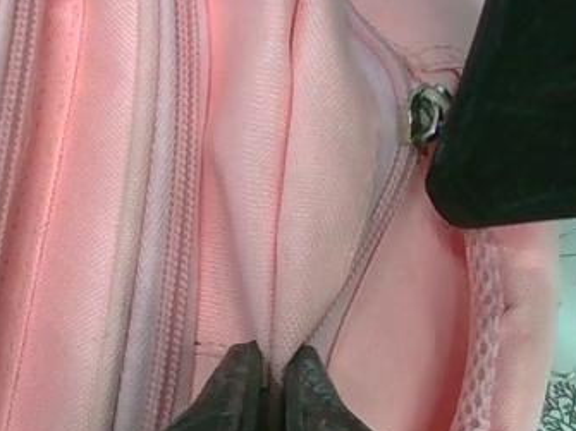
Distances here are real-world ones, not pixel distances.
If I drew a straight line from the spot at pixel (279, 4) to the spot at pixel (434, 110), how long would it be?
about 37 mm
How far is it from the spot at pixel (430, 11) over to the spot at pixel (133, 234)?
about 83 mm
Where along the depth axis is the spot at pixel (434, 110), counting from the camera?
about 150 mm
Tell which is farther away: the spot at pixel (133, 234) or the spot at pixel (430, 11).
the spot at pixel (430, 11)
